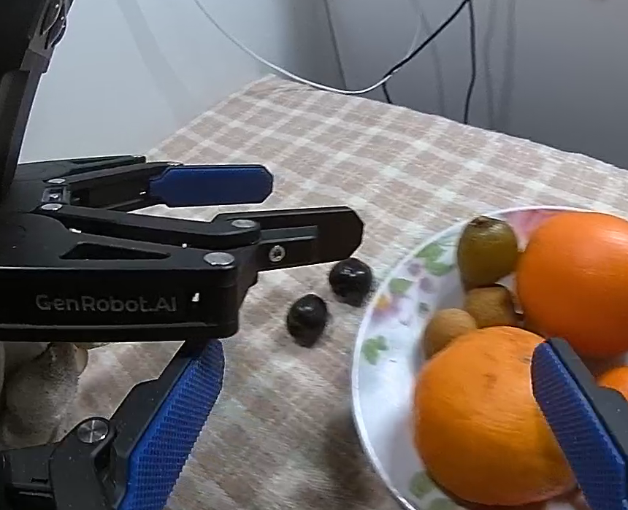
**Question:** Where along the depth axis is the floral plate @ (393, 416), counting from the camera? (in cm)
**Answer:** 17.9 centimetres.

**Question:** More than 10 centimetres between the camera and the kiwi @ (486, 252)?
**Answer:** Yes.

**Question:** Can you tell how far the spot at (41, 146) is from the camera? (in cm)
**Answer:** 37.1 centimetres.

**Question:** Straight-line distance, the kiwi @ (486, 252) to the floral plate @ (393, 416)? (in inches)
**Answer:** 3.3 inches.

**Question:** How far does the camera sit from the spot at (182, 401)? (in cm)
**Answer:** 9.6 centimetres.

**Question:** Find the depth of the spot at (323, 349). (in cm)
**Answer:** 24.0 centimetres.

